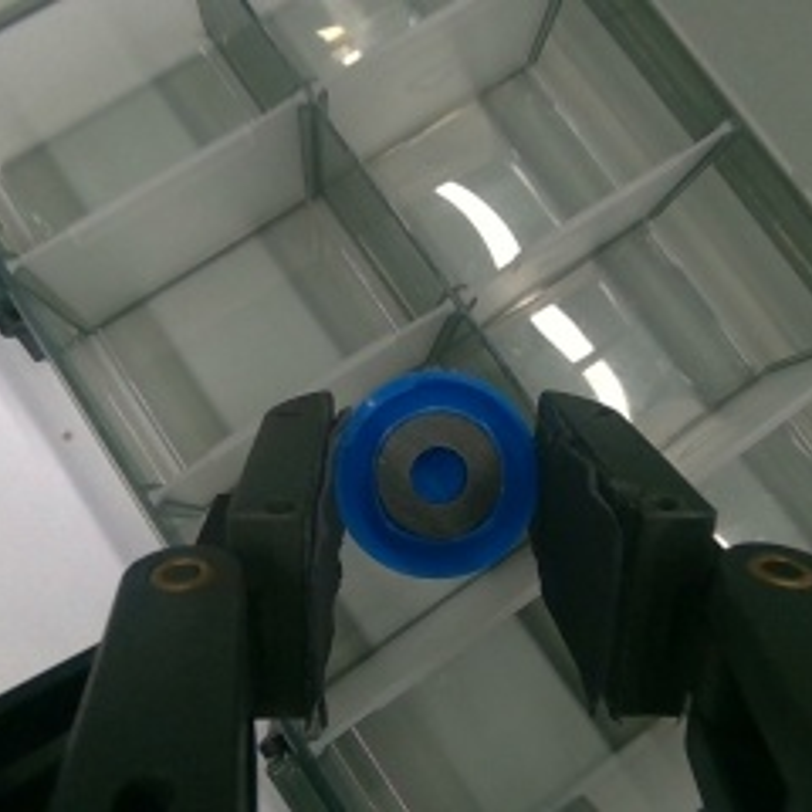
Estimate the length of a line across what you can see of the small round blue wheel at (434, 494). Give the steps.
Real size ≈ 2.5 cm
Edge pixels: (434, 373), (434, 576)
Size in pixels = 576 − 373 = 203 px
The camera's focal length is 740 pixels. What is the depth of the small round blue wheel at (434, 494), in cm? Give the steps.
Depth = focal length × real size / size in pixels = 740 × 2.5 / 203 = 9.1 cm
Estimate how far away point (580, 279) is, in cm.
17.5
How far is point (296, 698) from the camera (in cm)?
7.1
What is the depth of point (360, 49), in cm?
18.2
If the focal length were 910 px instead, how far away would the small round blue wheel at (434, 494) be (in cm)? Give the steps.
Depth = focal length × real size / size in pixels = 910 × 2.5 / 203 = 11.2 cm
